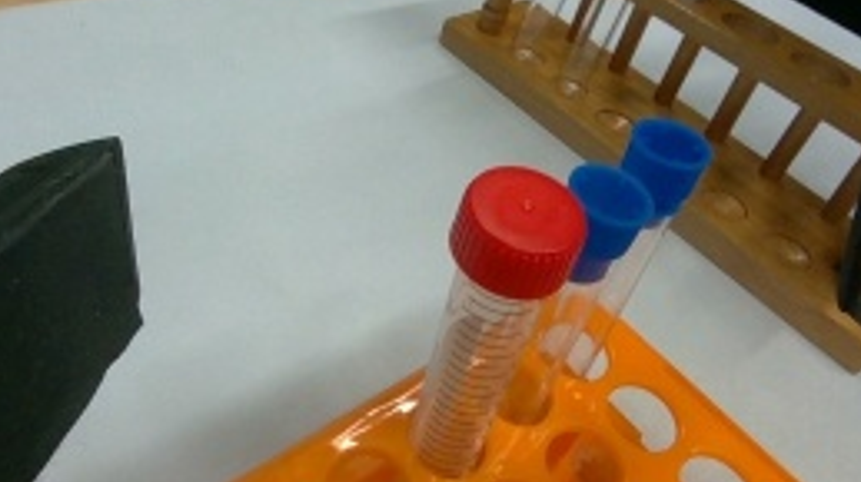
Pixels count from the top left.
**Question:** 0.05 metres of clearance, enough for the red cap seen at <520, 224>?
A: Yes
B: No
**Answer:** A

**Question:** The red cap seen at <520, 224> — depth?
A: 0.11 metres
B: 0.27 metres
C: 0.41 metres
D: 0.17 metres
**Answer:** A

